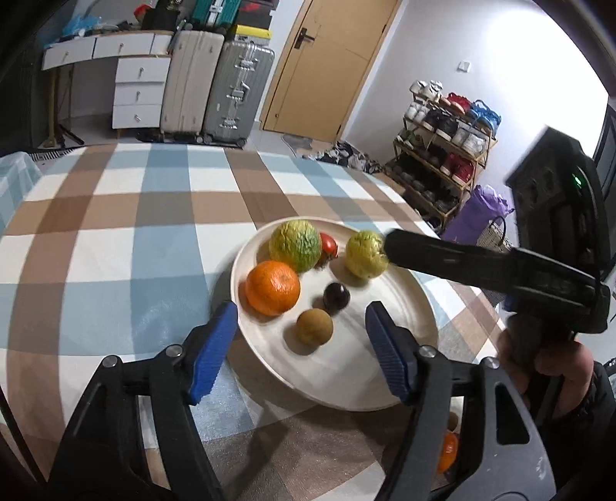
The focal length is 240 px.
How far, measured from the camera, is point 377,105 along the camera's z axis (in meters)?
2.066

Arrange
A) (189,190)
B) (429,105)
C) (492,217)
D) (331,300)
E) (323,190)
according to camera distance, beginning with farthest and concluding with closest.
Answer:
(429,105) → (492,217) → (323,190) → (189,190) → (331,300)

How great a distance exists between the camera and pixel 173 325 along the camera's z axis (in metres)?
0.145

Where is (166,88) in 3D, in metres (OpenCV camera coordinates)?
(-0.830, -0.942, 1.062)

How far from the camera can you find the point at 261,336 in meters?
0.158

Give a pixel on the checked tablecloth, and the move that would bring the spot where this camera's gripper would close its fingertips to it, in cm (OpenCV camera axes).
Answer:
(116, 239), offset (-17.5, -3.7, 4.3)

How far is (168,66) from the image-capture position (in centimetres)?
95.9

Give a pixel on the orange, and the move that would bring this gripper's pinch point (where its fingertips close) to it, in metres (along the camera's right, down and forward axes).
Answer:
(272, 287), offset (-0.019, -0.003, 0.030)

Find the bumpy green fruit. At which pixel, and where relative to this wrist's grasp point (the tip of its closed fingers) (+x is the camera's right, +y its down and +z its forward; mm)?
(295, 244), offset (-4, -32, 62)

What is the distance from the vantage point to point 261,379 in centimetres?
14.1

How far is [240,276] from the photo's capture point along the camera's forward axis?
179 millimetres

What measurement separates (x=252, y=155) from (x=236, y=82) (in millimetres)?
1230

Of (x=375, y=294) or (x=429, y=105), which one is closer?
(x=375, y=294)

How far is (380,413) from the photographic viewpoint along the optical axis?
14.1 centimetres

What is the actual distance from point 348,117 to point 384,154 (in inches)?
25.82

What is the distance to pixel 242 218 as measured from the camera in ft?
0.860

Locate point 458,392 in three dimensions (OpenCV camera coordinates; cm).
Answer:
(5.7, 5.4, 5.8)

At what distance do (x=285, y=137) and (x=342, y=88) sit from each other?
2.694 ft

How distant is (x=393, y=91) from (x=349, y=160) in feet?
2.884

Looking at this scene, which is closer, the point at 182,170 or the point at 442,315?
the point at 442,315
